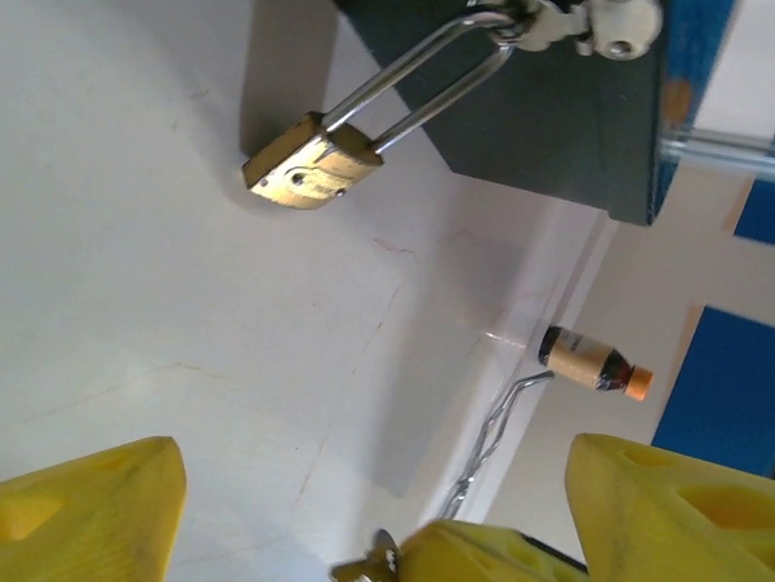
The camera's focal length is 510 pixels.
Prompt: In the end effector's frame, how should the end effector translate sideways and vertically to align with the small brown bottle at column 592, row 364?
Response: right: 0.212 m; down: 0.215 m

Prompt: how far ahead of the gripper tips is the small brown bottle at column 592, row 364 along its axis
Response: 0.326 m

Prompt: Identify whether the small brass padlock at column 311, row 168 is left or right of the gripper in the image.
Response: left

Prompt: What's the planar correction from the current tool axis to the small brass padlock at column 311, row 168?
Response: left: 0.016 m; up: 0.040 m

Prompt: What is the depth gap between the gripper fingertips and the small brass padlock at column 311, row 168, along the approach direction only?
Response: 0.056 m

